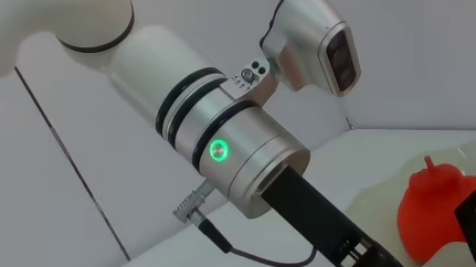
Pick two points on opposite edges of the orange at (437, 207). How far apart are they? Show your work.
Actual span: about 8.4 cm
Endpoints: (418, 263), (452, 165)
Span in pixels = sqrt((452 - 418)^2 + (263 - 165)^2) = 104 px
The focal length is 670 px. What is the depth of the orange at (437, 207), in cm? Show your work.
Depth = focal length * actual span / span in pixels = 670 * 8.4 / 104 = 54.1 cm
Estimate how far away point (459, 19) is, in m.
0.724
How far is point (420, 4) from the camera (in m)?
0.768
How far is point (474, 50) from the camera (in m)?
0.729
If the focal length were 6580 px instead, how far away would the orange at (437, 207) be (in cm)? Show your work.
Depth = focal length * actual span / span in pixels = 6580 * 8.4 / 104 = 531.5 cm
